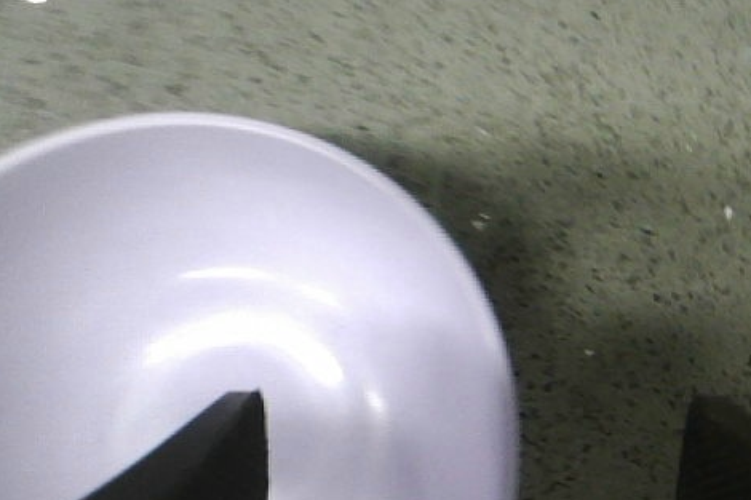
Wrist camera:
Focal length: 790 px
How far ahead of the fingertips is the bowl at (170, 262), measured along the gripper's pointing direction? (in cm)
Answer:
8 centimeters
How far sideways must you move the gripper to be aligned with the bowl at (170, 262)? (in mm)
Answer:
Left: 73 millimeters
